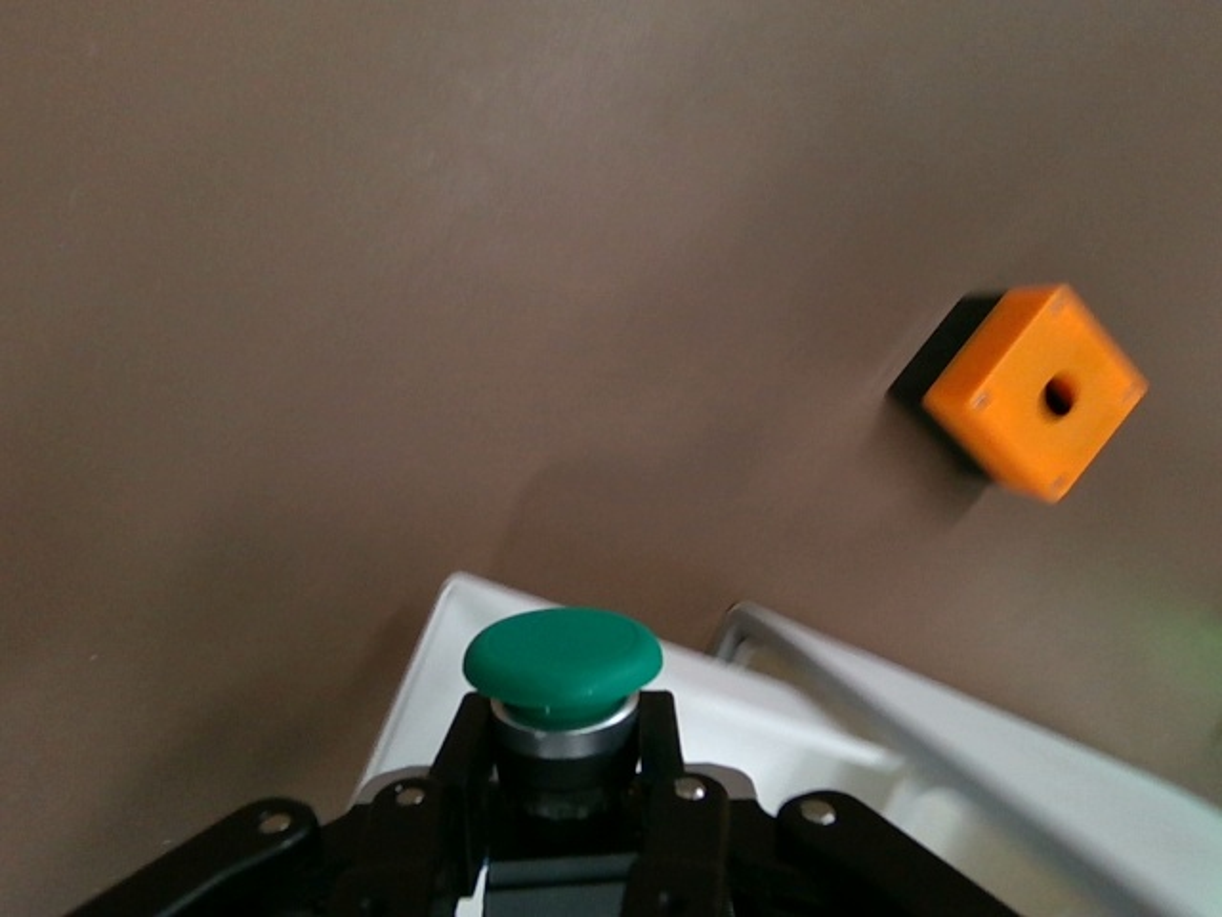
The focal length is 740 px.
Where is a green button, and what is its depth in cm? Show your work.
Pixel: (562, 667)
Opposite edges: (464, 668), (659, 668)
Apparent span = 659 − 464 = 195 px
Physical span ≈ 3.7 cm
Depth = focal length × physical span ÷ apparent span = 740 × 3.7 ÷ 195 = 14.0 cm
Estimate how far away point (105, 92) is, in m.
0.288
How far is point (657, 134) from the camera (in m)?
0.343
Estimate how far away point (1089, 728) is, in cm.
47.5
